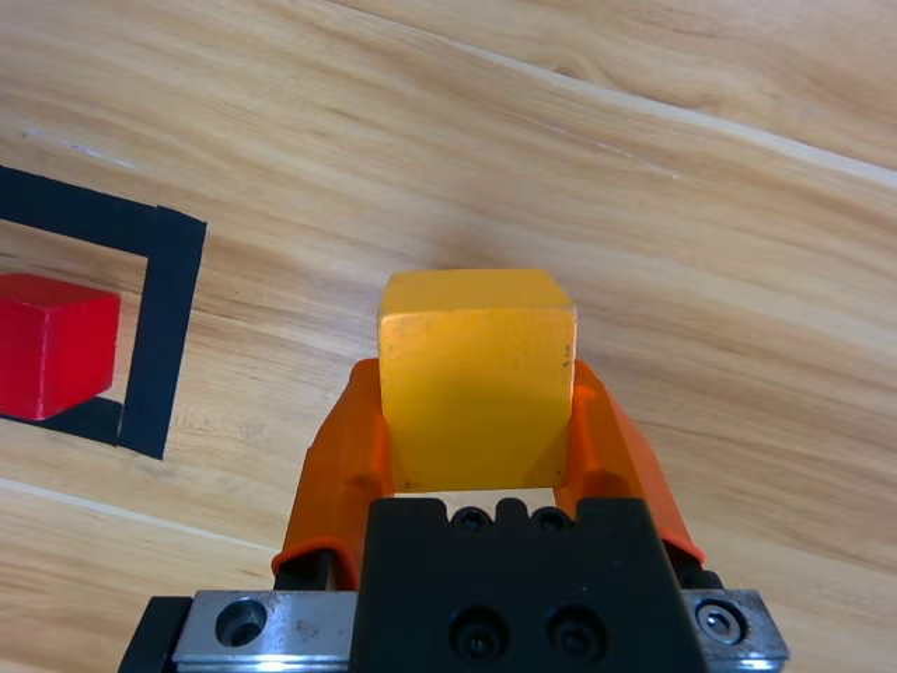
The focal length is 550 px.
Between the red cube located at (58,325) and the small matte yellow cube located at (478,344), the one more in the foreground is the small matte yellow cube.
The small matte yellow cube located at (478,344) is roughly 1.5 inches across.
